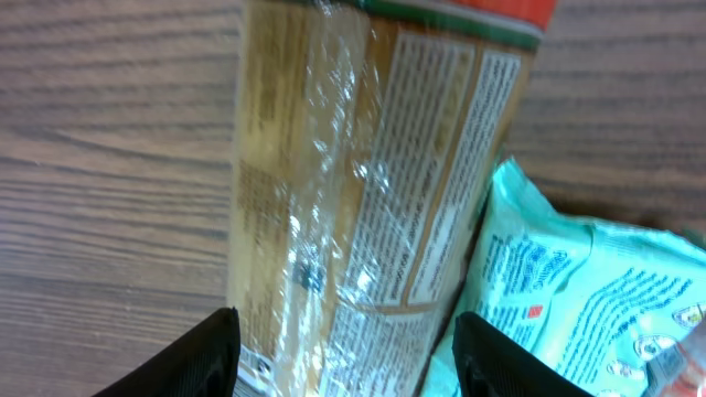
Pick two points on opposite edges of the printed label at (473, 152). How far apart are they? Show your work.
Actual size ~ 7.4 cm
Opposite edges: (428, 302), (504, 53)
Apparent size = sqrt((504 - 428)**2 + (302 - 53)**2) = 260 px
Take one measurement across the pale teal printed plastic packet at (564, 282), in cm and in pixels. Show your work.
Actual size ~ 7.3 cm
Opposite edges: (477, 242), (683, 337)
Apparent size = sqrt((683 - 477)**2 + (337 - 242)**2) = 227 px
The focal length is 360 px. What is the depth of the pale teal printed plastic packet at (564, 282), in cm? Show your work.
Depth = focal length * actual size / apparent size = 360 * 7.3 / 227 = 11.6 cm
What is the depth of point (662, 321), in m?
0.114
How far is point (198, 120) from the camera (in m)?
0.131
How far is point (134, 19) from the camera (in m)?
0.119
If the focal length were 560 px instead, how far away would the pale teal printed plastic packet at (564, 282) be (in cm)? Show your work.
Depth = focal length * actual size / apparent size = 560 * 7.3 / 227 = 18.0 cm
